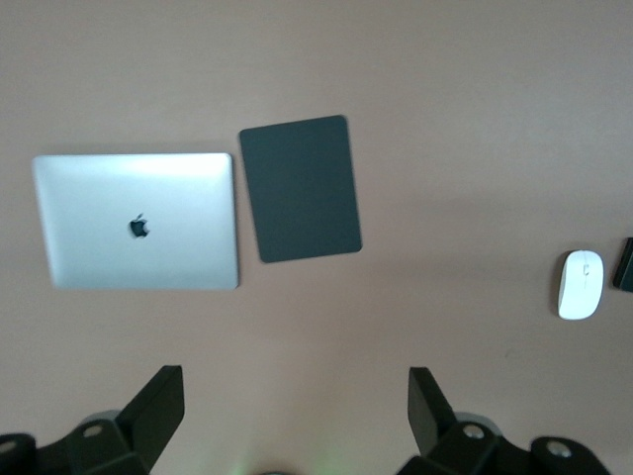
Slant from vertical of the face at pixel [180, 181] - 88 deg
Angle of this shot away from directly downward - 11 deg
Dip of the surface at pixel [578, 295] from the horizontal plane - 6 deg
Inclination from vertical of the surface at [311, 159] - 90 deg
